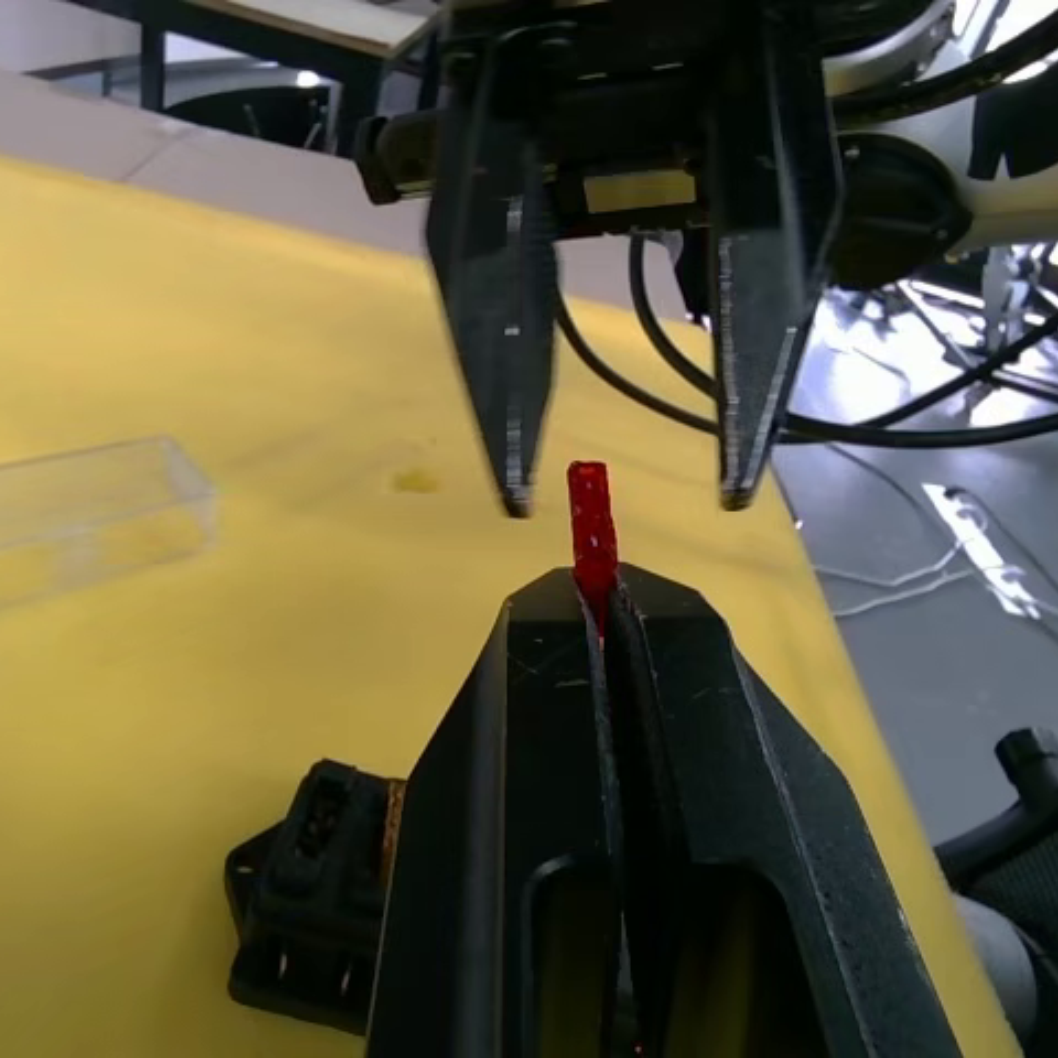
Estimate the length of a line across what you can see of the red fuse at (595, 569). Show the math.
True size ≈ 1.8 cm
Edges: (588, 460), (600, 632)
Size in the image = √((600 − 588)² + (632 − 460)²) = 172 px
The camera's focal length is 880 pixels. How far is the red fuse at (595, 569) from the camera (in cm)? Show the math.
Distance = focal length × true size / size in the image = 880 × 1.8 / 172 = 9.2 cm
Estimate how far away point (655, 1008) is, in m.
0.06
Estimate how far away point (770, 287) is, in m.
0.11
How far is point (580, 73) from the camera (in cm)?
13.8
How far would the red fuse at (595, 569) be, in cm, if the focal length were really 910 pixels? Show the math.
Distance = focal length × true size / size in the image = 910 × 1.8 / 172 = 9.5 cm
